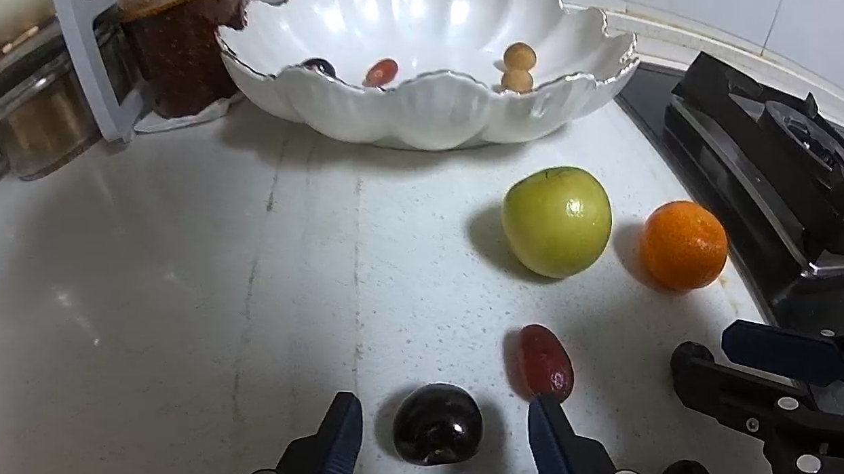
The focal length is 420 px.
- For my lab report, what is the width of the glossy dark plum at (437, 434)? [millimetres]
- 28 mm
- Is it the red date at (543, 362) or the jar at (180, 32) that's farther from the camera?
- the jar
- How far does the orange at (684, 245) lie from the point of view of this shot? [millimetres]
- 164 mm
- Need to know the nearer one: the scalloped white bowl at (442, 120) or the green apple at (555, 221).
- the green apple
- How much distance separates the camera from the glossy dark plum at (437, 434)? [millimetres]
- 121 mm
